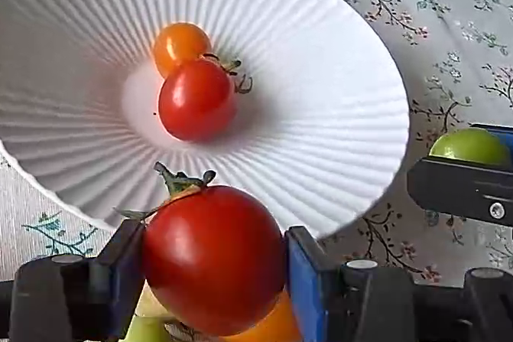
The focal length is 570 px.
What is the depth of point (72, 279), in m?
0.11
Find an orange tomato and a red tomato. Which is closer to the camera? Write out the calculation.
Orange tomato: at (182, 42), depth ≈ 28.1 cm
Red tomato: at (212, 249), depth ≈ 13.1 cm
Compare the depths: 13.1 < 28.1
Closer: red tomato
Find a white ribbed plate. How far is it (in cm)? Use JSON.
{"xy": [67, 83], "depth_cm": 26.3}
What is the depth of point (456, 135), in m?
0.18
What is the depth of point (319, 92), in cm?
29.2
